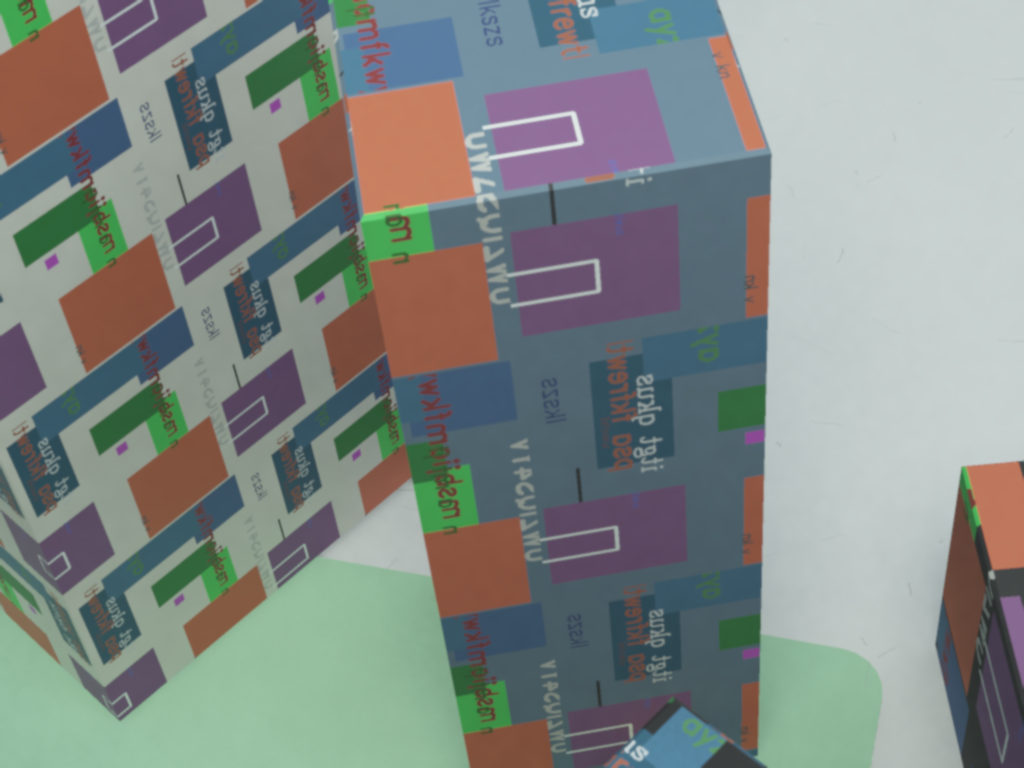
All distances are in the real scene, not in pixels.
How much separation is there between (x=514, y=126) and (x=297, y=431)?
16.8cm

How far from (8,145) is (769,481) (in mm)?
233

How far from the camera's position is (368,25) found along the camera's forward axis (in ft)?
1.118

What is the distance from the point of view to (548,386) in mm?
347

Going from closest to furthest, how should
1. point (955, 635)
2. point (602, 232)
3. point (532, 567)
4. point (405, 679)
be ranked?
point (602, 232) < point (532, 567) < point (955, 635) < point (405, 679)

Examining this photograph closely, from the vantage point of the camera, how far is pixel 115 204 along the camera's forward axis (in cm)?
38.6

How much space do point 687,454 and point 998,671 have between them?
89mm

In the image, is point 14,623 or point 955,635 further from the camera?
point 14,623

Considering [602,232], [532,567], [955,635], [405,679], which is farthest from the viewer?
[405,679]

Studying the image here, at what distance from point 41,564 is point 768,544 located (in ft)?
0.599

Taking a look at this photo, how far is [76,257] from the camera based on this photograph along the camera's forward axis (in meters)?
0.386

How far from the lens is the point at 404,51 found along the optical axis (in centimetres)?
33.5

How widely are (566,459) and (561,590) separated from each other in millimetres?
42

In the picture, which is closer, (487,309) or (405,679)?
(487,309)

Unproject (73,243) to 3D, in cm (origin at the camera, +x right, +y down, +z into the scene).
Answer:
(-8.6, -2.8, 38.3)

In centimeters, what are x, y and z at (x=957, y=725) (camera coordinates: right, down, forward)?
(10.4, 8.0, 45.5)

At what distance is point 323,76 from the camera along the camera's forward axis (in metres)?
0.413

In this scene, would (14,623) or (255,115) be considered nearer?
(255,115)

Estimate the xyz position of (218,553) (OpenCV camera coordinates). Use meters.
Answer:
(-0.071, 0.041, 0.473)

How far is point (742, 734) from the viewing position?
17.67 inches

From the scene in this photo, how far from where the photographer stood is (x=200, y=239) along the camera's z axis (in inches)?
16.15

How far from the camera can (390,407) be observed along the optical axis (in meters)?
0.495

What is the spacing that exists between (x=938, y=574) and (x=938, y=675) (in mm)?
30
